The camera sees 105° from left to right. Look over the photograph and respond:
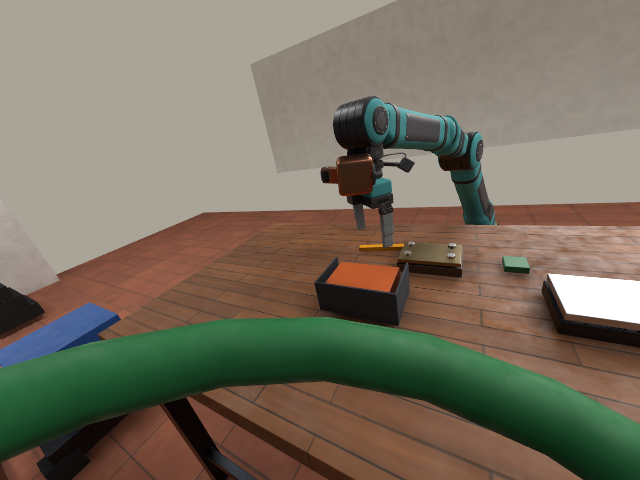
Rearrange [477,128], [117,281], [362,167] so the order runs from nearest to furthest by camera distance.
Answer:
[362,167] → [117,281] → [477,128]

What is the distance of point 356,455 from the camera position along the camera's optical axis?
33.8cm

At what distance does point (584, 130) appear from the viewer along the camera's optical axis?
232.43 inches

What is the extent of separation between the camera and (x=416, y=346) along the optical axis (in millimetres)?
210

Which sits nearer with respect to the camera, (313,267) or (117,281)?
(313,267)

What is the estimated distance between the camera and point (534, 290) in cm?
55.2

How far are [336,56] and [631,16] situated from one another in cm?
648.1

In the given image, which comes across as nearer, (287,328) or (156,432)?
(287,328)

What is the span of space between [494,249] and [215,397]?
807 millimetres

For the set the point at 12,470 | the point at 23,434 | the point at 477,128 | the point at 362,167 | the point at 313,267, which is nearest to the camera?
the point at 23,434

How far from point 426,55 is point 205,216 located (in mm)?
7173

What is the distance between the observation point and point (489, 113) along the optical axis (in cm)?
657.6

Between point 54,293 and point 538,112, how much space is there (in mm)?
10177

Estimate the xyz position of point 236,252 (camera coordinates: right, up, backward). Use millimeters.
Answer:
(-368, -55, -1083)

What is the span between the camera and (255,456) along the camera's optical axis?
43.51 inches

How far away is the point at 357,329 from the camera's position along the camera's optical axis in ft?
0.722

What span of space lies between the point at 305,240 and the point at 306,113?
9.124 metres

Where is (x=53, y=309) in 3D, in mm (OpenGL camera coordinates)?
(-3047, -795, -2808)

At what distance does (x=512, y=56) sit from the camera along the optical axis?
592.6 cm

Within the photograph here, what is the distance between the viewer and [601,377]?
1.209 feet

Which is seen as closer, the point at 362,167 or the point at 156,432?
the point at 362,167

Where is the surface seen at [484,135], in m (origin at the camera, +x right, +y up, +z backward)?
(4.573, 2.905, -6.827)

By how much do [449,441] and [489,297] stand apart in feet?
1.112
